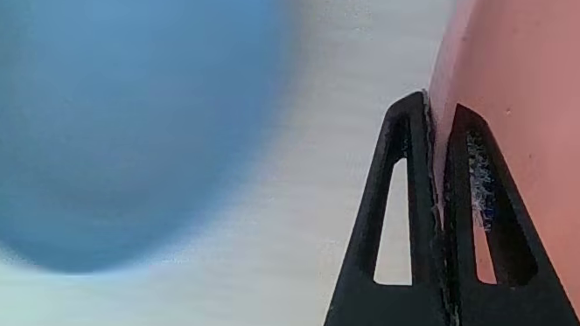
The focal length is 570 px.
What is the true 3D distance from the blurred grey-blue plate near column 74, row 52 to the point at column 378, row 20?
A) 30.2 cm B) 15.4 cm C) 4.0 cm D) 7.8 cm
B) 15.4 cm
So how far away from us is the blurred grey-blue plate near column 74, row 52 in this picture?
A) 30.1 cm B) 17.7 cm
A) 30.1 cm
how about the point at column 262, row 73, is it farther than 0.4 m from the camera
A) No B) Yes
A) No
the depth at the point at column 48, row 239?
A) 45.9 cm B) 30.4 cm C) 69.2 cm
B) 30.4 cm
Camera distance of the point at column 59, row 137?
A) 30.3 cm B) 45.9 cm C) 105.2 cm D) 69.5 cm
A) 30.3 cm
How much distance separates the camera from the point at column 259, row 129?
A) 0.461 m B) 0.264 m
B) 0.264 m
